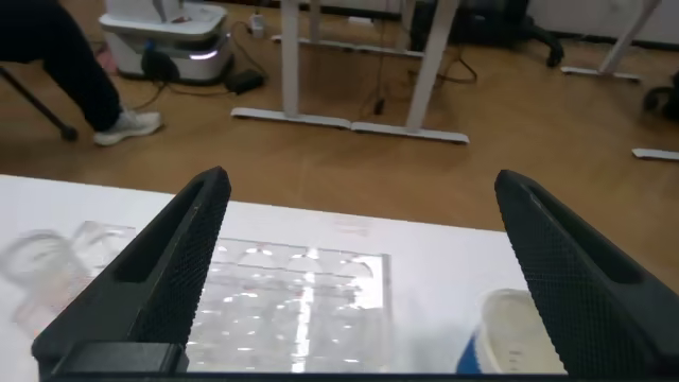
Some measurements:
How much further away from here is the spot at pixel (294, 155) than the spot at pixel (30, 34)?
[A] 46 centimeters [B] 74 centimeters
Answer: A
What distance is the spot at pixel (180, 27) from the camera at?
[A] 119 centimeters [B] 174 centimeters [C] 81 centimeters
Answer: B
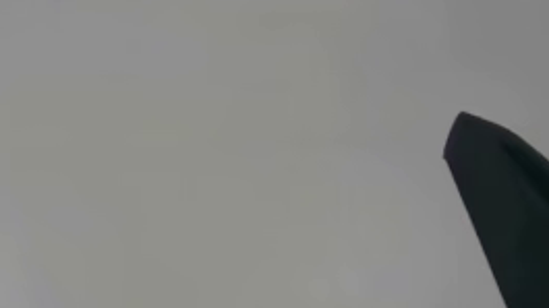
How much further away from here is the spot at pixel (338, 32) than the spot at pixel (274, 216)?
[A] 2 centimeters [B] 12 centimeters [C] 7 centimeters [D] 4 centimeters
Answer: B
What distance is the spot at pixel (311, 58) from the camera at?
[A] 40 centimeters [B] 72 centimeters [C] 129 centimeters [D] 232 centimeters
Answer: A
